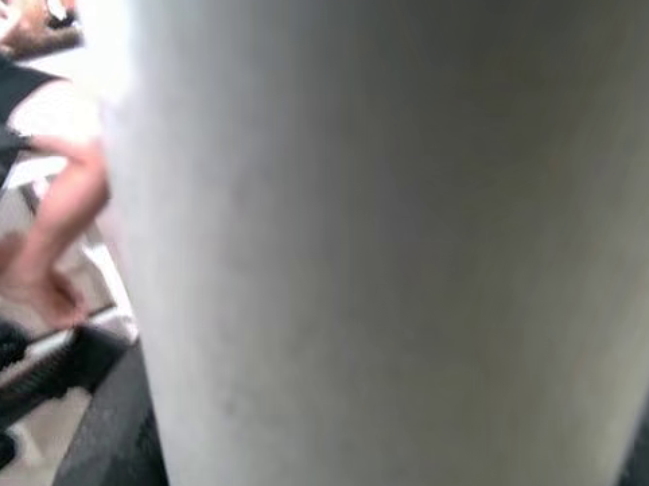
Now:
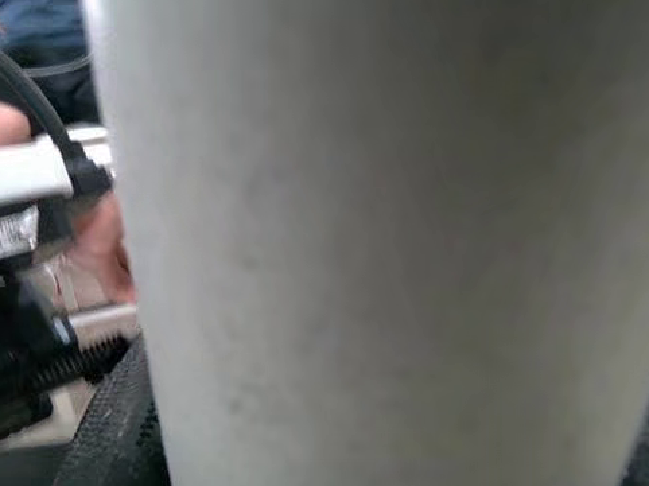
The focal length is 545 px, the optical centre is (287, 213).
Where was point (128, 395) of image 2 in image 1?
on the gripper
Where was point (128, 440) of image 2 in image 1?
on the gripper
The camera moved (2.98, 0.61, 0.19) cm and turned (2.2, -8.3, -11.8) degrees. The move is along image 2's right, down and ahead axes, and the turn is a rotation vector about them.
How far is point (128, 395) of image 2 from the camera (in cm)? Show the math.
Match in image 1: it moves with the camera, so can't triangulate
Depth ≈ 6.9 cm
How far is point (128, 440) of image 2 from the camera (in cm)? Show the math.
Match in image 1: it moves with the camera, so can't triangulate
Depth ≈ 6.4 cm
